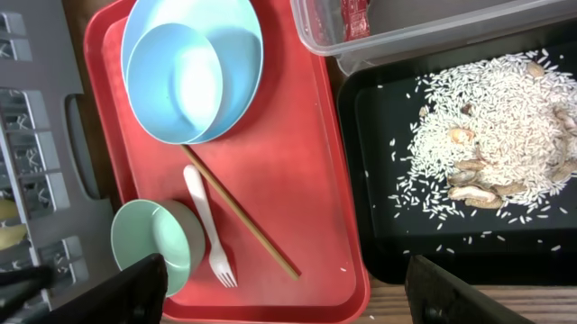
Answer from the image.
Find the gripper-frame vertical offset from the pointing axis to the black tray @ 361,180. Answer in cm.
6.3 cm down
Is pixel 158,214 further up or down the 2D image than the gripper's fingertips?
Up
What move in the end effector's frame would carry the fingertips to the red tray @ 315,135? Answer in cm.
2.9 cm right, then 2.9 cm down, then 21.2 cm forward
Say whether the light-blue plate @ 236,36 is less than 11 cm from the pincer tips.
No
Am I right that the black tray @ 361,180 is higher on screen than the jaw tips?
Yes
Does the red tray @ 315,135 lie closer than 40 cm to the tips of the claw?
Yes
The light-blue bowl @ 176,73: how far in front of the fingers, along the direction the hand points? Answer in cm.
28.1 cm
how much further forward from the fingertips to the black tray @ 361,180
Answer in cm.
17.8 cm
